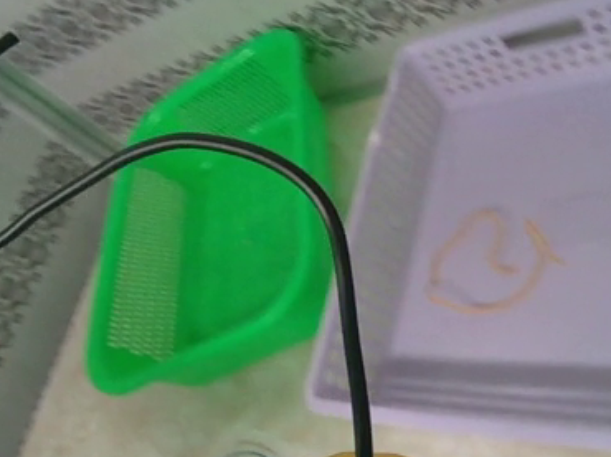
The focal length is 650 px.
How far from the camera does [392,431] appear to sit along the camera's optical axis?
49.2 centimetres

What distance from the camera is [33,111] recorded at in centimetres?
92.1

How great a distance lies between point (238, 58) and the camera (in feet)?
2.425

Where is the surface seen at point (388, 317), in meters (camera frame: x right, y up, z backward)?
(0.069, -0.073, -0.529)

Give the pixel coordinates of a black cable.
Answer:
[332,218]

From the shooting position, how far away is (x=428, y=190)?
1.913 feet

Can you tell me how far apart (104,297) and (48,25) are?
35.7 centimetres

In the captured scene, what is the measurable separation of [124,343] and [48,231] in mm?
354

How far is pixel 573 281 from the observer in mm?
456

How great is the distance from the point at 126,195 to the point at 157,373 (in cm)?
26.4

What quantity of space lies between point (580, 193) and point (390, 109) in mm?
174

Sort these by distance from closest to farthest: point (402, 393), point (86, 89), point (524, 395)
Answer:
point (524, 395)
point (402, 393)
point (86, 89)

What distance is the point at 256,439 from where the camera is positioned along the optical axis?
573 mm

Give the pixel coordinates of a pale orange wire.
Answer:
(494,254)

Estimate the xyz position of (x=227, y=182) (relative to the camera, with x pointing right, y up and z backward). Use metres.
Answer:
(-0.093, 0.055, -0.794)

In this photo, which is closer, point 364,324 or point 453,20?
point 364,324

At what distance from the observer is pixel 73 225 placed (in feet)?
3.150

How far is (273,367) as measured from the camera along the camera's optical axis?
1.983 feet

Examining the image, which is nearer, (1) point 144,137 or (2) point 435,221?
(2) point 435,221
